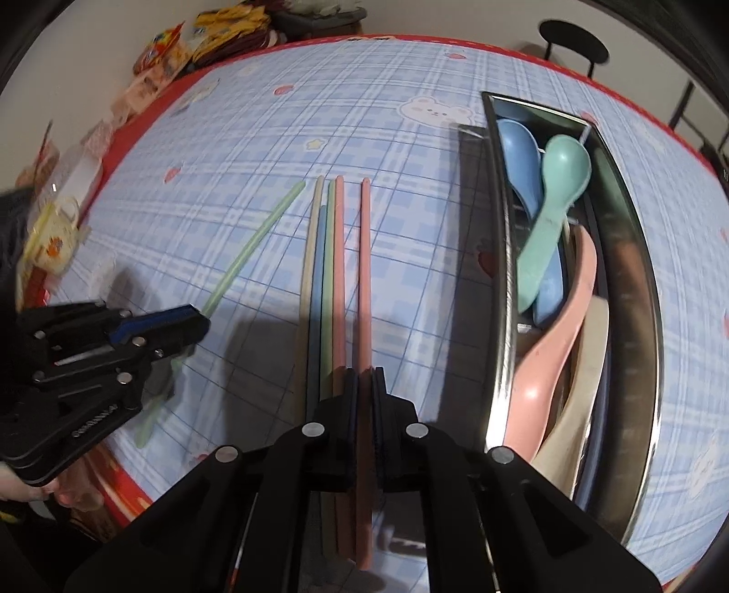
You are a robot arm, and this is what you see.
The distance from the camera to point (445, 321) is 0.137 m.
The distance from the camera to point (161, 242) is 0.196 m.
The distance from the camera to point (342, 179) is 0.177 m.
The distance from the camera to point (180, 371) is 0.151 m.
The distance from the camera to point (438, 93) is 0.209 m.
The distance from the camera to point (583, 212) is 0.143 m.
